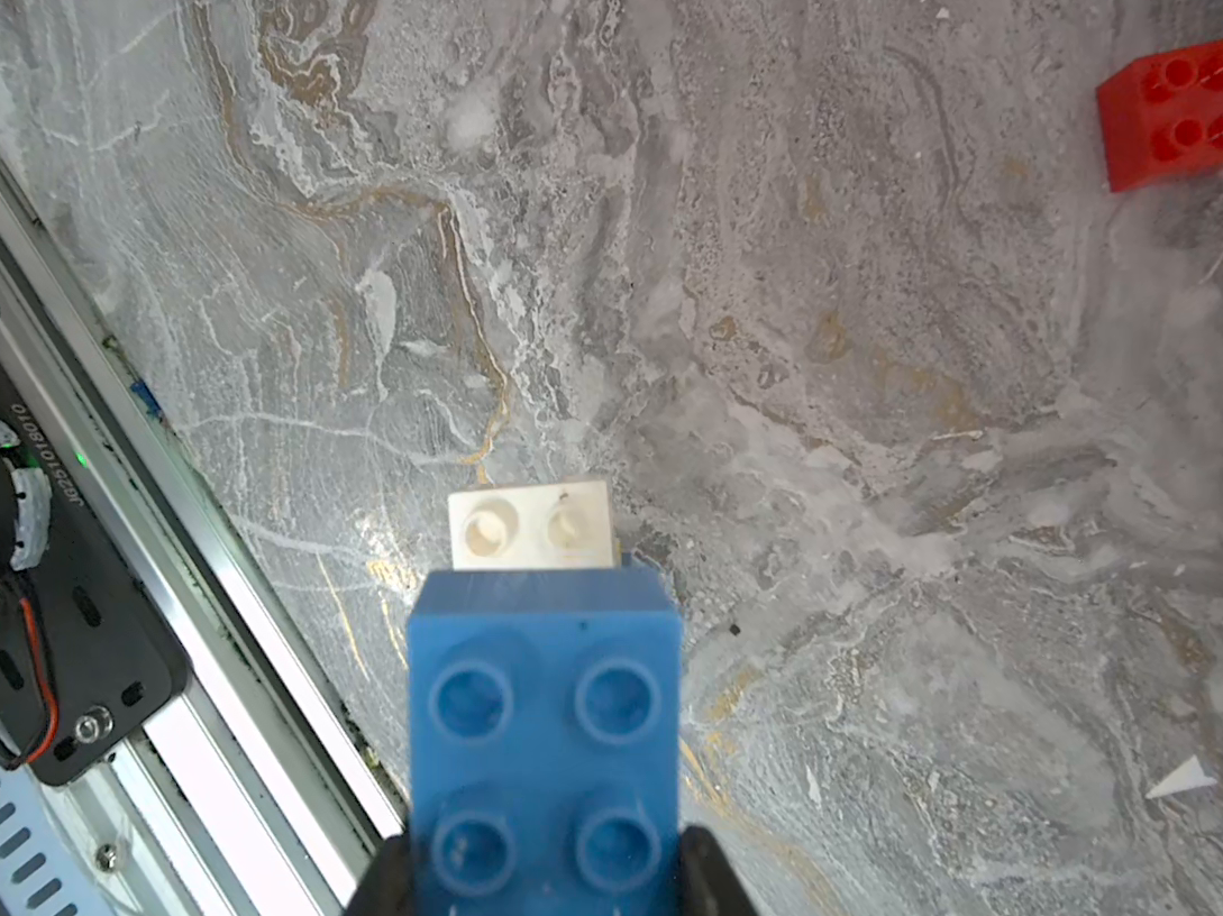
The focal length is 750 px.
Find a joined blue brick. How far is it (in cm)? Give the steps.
Location: (545, 660)
Edges: (416, 848), (675, 848)
Span in the image = 675 - 416 = 259 px
True span ≈ 2.9 cm
Depth = focal length × true span / span in the image = 750 × 2.9 / 259 = 8.4 cm
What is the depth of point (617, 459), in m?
0.259
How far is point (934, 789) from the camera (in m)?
0.249
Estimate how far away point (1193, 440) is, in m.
0.236
